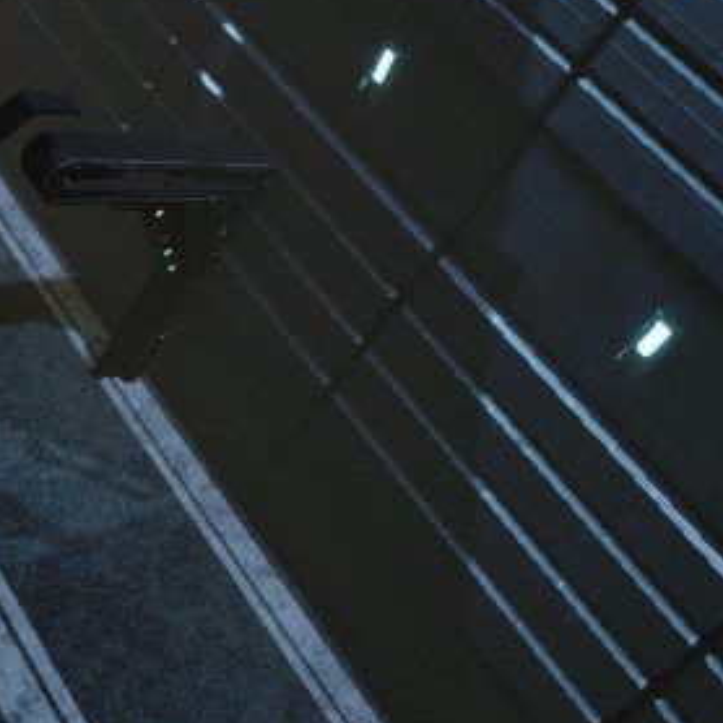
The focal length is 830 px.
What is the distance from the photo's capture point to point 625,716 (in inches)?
452

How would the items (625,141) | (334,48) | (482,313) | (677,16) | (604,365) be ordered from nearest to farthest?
(677,16)
(625,141)
(604,365)
(482,313)
(334,48)

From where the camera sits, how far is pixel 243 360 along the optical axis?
47.5 ft

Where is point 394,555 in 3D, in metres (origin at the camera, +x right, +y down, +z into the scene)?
(0.60, 2.77, 13.20)

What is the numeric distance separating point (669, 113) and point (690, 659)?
690 centimetres

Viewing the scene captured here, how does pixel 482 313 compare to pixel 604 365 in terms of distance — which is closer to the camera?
pixel 604 365

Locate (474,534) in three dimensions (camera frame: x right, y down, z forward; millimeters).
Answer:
(1642, 2306, 11991)

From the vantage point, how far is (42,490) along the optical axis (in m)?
13.5

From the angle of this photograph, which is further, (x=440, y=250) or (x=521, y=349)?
(x=440, y=250)

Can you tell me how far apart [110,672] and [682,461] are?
773cm

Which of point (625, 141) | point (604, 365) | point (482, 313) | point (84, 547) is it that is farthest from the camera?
point (84, 547)

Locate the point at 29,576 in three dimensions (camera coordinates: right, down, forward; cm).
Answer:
(-414, 262, 1255)

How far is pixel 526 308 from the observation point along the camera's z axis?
36.3 ft

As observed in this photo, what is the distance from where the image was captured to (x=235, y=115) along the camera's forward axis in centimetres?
1344

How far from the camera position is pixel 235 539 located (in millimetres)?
14572

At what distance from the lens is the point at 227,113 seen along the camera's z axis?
44.3 feet

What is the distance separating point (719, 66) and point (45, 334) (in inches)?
464

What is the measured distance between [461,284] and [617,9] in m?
4.22

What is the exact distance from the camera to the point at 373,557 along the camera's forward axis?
1346 centimetres

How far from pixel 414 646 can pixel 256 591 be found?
8.56 ft

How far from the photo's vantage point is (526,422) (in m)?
11.2

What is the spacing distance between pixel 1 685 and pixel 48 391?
15.1 ft
